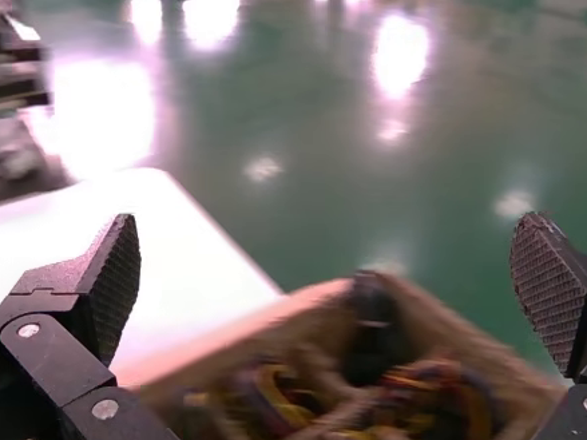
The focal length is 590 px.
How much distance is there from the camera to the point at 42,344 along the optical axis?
3.76 inches

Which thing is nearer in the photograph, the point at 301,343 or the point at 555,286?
the point at 555,286

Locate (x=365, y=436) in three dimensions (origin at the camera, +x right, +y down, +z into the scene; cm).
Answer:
(4.5, 13.6, 37.3)

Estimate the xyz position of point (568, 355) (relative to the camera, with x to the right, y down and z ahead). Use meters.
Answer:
(0.056, 0.027, 0.120)

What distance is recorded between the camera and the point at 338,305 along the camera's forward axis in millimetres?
479

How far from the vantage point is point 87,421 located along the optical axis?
8.0 centimetres

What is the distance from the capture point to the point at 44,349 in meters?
0.095

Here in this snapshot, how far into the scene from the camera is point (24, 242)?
0.938 m

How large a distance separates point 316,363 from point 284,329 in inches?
1.39

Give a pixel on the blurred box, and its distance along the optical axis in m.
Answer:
[356, 395], 0.428 m

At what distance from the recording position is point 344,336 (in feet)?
1.593

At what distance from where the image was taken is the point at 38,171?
63.45 inches

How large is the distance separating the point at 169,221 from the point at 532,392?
27.92 inches

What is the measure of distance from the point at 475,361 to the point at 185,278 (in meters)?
0.533

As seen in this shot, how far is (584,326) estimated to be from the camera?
11.6 centimetres
